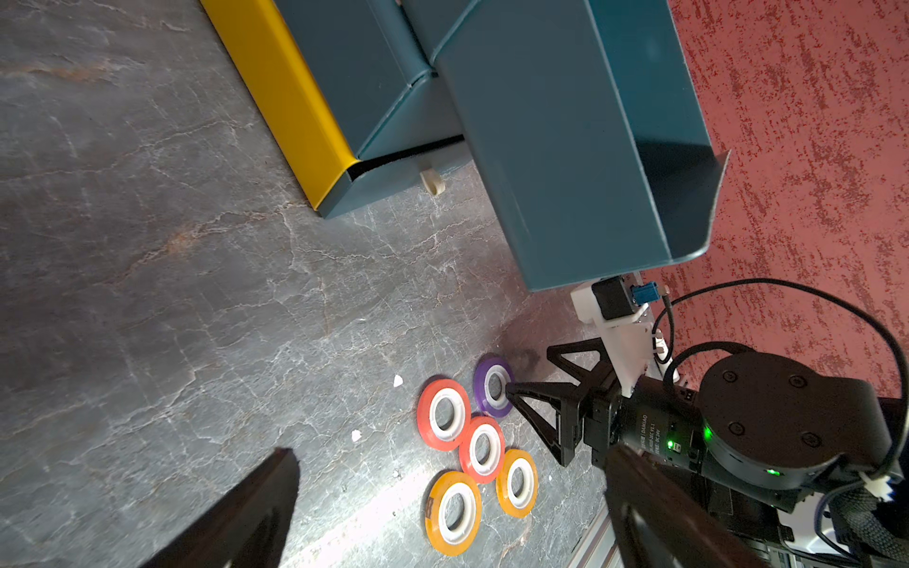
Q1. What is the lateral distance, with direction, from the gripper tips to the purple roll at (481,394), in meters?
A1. 0.029 m to the right to line up with the purple roll at (481,394).

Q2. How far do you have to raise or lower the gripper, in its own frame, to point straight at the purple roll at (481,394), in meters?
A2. The TCP, moving up or down in the gripper's own frame to center on the purple roll at (481,394), needs to go 0.141 m down.

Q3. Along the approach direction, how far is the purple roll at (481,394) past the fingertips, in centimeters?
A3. Approximately 16.7 cm.

